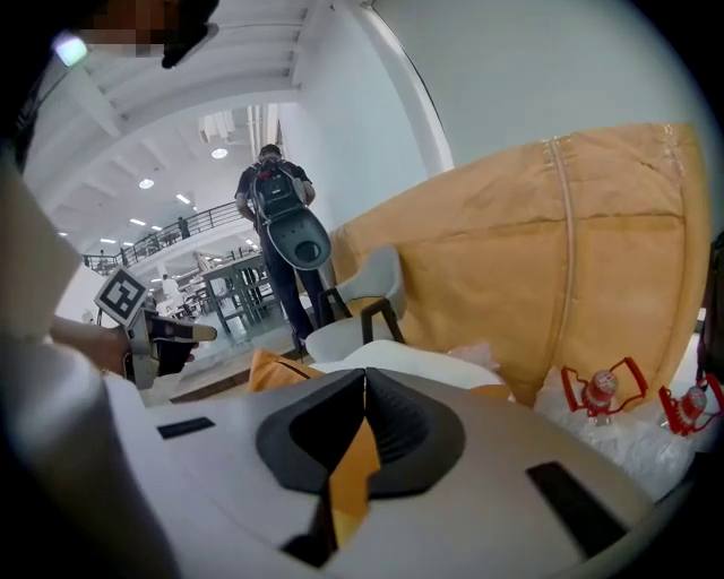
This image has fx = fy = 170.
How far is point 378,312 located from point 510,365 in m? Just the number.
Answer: 0.529
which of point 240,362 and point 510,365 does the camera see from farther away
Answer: point 240,362
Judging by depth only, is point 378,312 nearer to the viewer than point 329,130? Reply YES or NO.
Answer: YES
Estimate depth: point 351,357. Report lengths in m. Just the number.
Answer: 0.446
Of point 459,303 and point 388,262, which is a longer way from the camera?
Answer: point 388,262
